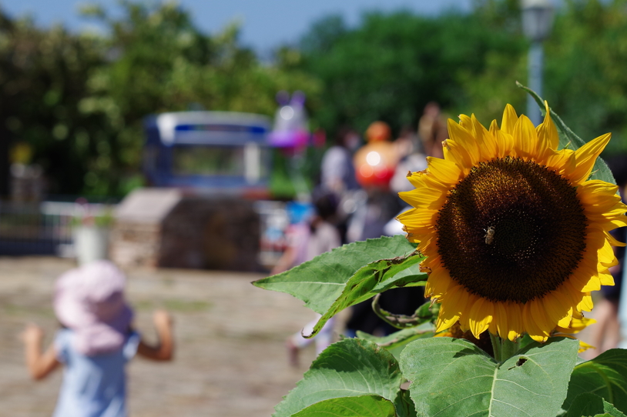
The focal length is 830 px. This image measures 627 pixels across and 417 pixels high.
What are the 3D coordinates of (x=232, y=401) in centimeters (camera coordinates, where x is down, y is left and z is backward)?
(152, 64, -651)

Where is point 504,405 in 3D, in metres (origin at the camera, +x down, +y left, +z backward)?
(0.15, -0.15, -0.64)

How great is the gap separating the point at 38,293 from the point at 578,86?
24.2 meters

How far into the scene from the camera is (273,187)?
4028 cm

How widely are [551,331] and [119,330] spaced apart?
320 centimetres

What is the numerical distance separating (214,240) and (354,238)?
11.3 meters

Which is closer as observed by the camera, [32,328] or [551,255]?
[551,255]

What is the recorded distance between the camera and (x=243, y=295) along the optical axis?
1290cm

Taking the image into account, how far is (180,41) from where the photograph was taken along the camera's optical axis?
3245 centimetres

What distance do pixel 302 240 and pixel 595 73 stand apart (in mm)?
26900

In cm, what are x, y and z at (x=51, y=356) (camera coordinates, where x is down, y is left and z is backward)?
(66, 117, -373)

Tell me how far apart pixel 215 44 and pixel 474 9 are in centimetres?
2049

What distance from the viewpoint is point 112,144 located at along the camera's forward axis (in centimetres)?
2822

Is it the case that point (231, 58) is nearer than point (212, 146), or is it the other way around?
point (212, 146)

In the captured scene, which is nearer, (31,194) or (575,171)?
(575,171)

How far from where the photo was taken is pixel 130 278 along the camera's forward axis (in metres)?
14.2

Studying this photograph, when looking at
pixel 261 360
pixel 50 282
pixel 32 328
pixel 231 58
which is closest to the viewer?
pixel 32 328

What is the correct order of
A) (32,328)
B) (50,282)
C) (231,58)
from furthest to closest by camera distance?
1. (231,58)
2. (50,282)
3. (32,328)

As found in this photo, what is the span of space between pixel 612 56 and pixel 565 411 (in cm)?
3522

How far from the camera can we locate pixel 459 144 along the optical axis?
2.47 feet

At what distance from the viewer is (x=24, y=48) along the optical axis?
25.8 m

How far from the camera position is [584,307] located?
2.44 feet

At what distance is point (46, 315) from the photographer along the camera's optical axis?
35.0 ft
